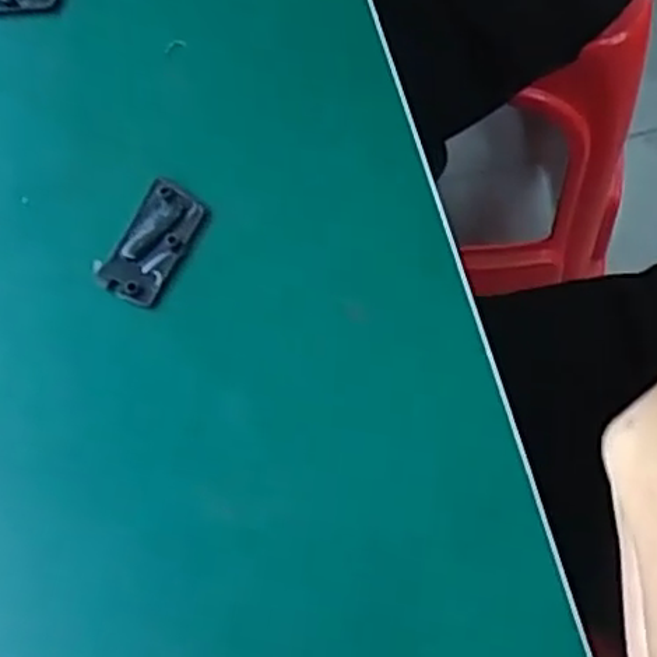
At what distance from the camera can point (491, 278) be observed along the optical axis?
0.91m

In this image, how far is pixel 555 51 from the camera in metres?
0.56

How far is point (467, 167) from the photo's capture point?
1085mm

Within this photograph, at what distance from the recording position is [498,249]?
35.27 inches

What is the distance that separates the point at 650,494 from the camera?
0.15 meters

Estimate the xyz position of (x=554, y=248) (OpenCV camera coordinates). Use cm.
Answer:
(22.8, -8.1, 89.3)

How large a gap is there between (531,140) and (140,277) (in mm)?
893

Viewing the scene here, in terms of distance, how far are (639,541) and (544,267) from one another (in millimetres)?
778

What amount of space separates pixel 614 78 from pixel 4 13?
1.855 ft

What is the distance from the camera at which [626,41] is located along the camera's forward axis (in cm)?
67.9

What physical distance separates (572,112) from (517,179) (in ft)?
1.24

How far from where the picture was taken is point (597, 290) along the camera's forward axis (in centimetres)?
48.2

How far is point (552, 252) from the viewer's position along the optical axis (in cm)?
89.7

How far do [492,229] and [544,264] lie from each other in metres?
0.28

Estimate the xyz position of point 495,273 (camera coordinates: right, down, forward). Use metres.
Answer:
(0.171, -0.056, 0.905)

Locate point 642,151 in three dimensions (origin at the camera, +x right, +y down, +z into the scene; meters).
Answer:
(0.387, -0.218, 1.087)

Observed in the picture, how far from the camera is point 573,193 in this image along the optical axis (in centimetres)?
83.4
